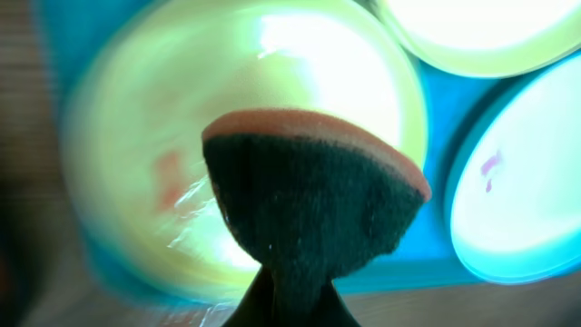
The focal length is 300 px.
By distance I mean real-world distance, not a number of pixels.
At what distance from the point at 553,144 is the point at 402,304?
176mm

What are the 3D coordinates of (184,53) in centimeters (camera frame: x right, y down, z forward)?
(-5.4, -5.6, 14.9)

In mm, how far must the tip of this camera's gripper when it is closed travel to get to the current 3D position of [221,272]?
129

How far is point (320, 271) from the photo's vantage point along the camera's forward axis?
68 millimetres

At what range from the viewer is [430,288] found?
0.852ft

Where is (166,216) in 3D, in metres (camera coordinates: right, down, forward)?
(-0.077, 0.032, 0.183)

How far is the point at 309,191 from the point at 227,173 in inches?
0.79

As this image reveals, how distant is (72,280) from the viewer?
7.47 inches

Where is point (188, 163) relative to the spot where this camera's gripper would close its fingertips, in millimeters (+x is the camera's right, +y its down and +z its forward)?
(-59, -34, 77)

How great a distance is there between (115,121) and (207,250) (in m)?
0.098

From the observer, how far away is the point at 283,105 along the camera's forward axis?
169 mm

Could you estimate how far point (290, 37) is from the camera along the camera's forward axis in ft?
0.510

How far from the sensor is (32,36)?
0.136 meters

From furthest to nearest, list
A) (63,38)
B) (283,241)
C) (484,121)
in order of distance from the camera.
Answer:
(484,121) → (63,38) → (283,241)

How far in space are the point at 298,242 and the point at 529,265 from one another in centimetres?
30.2

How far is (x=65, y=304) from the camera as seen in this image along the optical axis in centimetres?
19.7

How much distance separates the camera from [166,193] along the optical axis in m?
0.177

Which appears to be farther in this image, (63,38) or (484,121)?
(484,121)

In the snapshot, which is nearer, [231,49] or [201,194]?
[231,49]

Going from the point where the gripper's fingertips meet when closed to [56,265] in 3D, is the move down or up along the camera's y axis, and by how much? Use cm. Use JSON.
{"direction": "down", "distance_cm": 3.0}

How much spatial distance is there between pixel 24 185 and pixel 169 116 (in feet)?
0.295

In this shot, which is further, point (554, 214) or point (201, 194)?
point (554, 214)

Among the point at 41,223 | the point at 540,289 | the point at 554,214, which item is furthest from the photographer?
the point at 540,289

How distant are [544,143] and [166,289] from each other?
0.293 meters

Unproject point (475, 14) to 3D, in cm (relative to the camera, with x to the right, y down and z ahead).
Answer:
(10.5, -8.6, 16.7)

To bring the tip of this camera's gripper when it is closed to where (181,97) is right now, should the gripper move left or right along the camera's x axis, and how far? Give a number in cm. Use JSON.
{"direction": "left", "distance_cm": 5.8}

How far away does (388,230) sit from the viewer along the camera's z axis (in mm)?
71
